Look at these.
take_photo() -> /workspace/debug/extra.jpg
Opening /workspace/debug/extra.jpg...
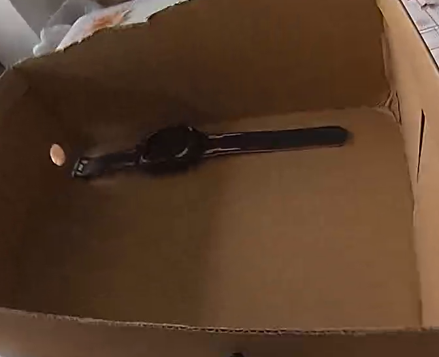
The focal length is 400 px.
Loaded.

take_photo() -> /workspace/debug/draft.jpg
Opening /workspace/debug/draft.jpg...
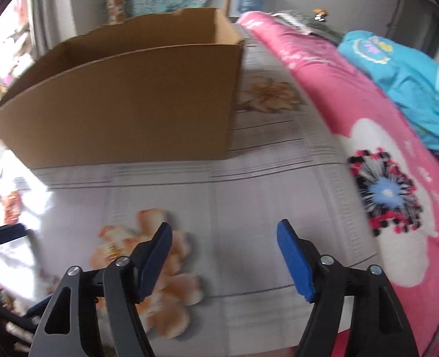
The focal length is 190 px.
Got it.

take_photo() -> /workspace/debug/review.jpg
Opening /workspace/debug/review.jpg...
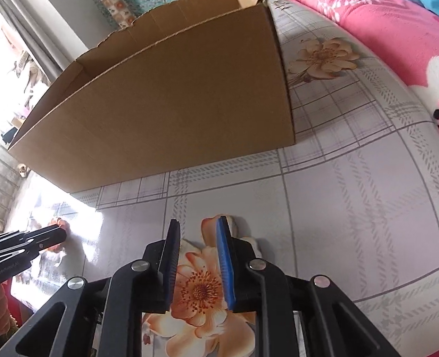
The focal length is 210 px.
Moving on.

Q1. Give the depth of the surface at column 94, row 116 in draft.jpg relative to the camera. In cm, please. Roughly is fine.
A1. 11 centimeters

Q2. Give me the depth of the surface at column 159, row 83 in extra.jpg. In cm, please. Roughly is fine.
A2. 31 centimeters

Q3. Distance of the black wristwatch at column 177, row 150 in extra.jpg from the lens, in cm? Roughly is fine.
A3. 31 centimeters

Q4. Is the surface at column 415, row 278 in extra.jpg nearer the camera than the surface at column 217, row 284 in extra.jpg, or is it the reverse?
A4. the surface at column 415, row 278 in extra.jpg

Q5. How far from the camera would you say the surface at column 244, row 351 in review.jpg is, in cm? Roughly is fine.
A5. 10 centimeters

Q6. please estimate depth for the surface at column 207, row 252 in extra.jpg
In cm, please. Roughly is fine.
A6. 25 centimeters

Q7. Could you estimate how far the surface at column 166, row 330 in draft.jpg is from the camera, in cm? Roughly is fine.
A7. 9 centimeters

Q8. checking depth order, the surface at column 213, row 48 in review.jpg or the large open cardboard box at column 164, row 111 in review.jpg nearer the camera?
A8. the surface at column 213, row 48 in review.jpg

